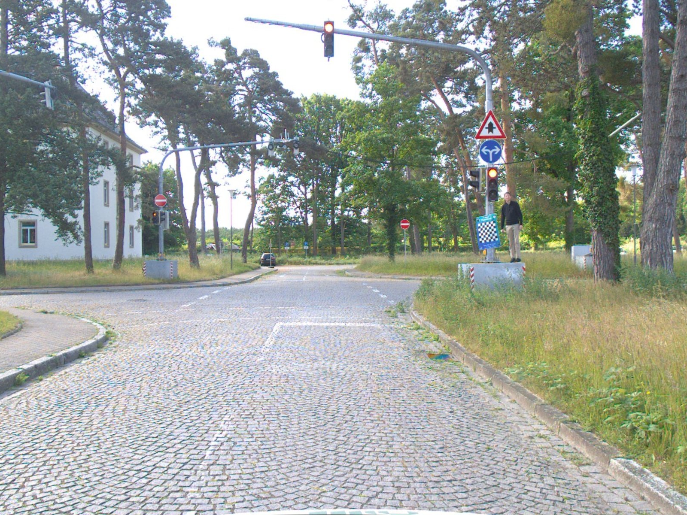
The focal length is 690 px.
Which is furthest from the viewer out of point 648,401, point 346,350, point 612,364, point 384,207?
point 384,207

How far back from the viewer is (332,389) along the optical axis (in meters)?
7.72

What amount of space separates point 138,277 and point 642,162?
1068 inches

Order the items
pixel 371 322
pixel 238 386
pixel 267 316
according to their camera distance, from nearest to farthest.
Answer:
pixel 238 386 → pixel 371 322 → pixel 267 316

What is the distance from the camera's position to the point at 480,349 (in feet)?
34.1

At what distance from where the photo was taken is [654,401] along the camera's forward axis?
562 centimetres

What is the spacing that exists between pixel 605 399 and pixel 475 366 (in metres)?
3.90

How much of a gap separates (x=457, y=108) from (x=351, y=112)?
776 cm

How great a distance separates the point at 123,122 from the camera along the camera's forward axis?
43063mm

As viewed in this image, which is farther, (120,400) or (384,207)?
(384,207)

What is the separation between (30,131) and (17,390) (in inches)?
1054

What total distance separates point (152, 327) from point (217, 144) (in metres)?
23.6

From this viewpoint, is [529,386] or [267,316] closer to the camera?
[529,386]

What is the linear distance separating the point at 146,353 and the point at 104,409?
4258mm

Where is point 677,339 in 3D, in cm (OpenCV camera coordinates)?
(308, 72, 648)

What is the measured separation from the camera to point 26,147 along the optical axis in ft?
108

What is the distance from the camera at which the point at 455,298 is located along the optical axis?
14590 mm

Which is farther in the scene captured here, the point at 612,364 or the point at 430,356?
the point at 430,356

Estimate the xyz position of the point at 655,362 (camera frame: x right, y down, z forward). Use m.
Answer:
(2.72, 0.87, 6.11)

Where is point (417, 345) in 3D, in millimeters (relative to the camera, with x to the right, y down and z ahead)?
(1272, 1441, 11974)

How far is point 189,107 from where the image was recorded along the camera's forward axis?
3947cm

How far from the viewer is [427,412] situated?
679cm

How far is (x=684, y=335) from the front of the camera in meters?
7.06
